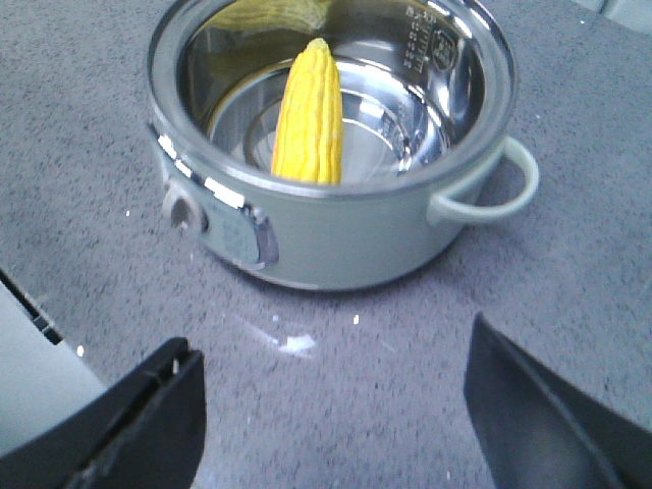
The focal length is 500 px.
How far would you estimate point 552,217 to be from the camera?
432 millimetres

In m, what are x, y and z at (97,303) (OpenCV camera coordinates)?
(-0.167, 0.052, 0.373)

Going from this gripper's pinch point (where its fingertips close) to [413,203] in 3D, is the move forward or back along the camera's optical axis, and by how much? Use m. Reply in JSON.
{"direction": "forward", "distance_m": 0.164}

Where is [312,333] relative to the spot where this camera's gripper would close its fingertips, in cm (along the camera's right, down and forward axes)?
(-1.1, 4.2, 25.1)

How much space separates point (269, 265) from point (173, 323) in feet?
0.306

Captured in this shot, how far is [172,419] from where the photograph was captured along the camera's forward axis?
96 millimetres

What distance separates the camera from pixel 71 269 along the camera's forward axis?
1.270 feet

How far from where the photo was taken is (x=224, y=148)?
39.6cm

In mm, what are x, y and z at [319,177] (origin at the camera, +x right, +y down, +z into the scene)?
(-2, -36, 331)

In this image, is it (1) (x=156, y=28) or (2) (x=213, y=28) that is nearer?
(1) (x=156, y=28)

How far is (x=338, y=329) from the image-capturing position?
37.0 centimetres

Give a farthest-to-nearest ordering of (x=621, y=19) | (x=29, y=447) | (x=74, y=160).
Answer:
(x=621, y=19) > (x=74, y=160) > (x=29, y=447)

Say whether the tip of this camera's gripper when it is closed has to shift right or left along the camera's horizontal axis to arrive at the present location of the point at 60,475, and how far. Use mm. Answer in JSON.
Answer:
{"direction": "left", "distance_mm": 37}

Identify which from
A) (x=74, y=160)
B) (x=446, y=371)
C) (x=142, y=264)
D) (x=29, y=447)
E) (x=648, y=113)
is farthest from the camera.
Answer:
(x=648, y=113)

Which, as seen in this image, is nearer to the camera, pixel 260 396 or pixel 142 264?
pixel 260 396

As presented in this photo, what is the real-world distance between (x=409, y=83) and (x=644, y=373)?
0.919 ft

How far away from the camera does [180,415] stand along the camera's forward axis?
0.329 feet

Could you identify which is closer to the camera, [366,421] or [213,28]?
[366,421]

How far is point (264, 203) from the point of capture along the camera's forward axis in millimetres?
278

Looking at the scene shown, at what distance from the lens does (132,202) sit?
0.422 metres

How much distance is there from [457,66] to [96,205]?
0.307 meters

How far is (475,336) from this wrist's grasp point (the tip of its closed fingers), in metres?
0.032

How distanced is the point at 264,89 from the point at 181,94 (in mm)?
116

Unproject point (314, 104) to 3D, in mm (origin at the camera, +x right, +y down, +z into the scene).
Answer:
(-6, -92, 361)

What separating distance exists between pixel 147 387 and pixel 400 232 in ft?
0.762

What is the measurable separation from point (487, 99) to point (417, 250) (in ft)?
0.344

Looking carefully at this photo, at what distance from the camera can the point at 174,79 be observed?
317 millimetres
